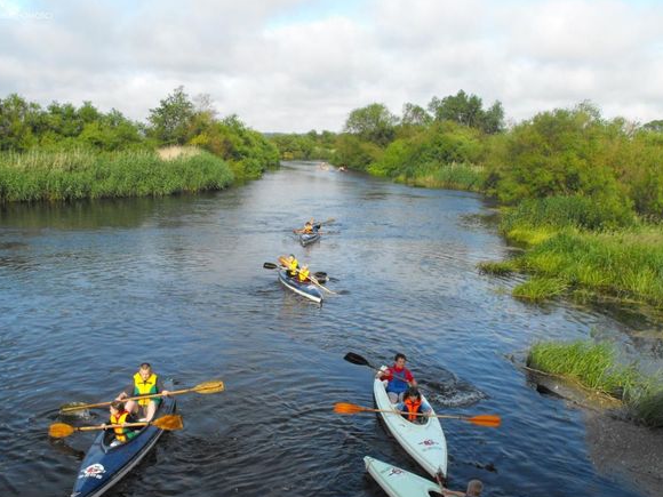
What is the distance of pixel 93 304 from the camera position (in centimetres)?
2165

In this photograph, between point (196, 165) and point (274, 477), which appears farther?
point (196, 165)

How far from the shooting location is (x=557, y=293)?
82.1 ft

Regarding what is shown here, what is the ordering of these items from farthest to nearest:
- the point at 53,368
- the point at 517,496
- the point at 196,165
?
the point at 196,165 → the point at 53,368 → the point at 517,496

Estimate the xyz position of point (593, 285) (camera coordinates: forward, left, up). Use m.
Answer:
(26.04, -11.83, -1.65)

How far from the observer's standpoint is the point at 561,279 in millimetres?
26732

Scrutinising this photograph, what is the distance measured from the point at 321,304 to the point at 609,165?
1078 inches

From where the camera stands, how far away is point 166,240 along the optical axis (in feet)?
111

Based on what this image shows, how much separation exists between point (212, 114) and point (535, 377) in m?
68.3

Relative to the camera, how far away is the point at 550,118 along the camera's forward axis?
4886 centimetres

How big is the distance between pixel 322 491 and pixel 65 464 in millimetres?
5207

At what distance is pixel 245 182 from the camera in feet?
242

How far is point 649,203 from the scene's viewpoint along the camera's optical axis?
35838 mm

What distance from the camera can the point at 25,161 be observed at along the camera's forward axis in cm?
4443

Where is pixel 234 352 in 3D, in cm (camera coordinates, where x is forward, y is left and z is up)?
(1764, 294, -317)

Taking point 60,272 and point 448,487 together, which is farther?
point 60,272

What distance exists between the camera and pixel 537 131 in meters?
49.7

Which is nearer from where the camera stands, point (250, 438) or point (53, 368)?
point (250, 438)

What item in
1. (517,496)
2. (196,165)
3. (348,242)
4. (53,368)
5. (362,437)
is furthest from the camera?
(196,165)

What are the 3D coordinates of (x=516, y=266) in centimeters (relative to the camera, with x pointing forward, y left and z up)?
(2952, -942, -94)

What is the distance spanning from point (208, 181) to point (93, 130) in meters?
12.1

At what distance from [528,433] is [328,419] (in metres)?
4.76

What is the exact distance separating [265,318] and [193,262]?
9.32m
